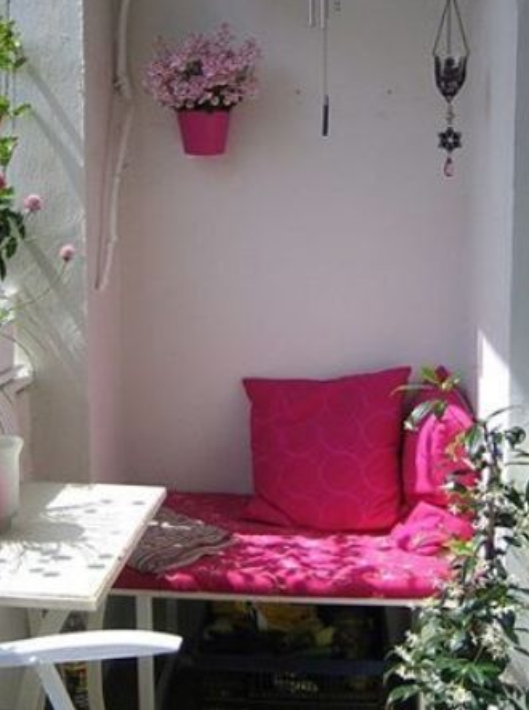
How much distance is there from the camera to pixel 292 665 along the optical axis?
3064 mm

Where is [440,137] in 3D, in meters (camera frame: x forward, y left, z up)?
(3.34, -0.54, 0.67)

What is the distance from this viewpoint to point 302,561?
302 cm

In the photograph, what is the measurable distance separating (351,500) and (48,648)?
1595 millimetres

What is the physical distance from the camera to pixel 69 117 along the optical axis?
2965mm

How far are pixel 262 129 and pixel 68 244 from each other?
0.83 meters

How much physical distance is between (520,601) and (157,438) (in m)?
1.51

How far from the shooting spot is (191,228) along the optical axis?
352cm

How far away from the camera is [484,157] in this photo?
310 centimetres

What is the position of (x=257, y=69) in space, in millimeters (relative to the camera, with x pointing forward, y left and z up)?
(3413, 22, 906)

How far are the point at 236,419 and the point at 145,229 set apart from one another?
0.69 m

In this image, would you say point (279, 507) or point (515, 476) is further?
point (279, 507)

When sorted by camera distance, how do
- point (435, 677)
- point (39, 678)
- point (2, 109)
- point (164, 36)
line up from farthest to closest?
point (164, 36) > point (2, 109) > point (435, 677) > point (39, 678)

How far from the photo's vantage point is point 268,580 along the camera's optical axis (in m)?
2.91

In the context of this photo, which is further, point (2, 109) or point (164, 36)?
point (164, 36)

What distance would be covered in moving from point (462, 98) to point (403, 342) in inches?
31.2

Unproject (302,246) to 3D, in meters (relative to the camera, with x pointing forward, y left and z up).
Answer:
(3.51, -0.12, 0.35)

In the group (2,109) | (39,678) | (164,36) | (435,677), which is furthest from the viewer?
(164,36)

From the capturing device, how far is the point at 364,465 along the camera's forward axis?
10.9 feet

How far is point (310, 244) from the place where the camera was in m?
3.51

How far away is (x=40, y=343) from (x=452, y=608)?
4.38ft

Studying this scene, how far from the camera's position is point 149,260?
11.6 ft
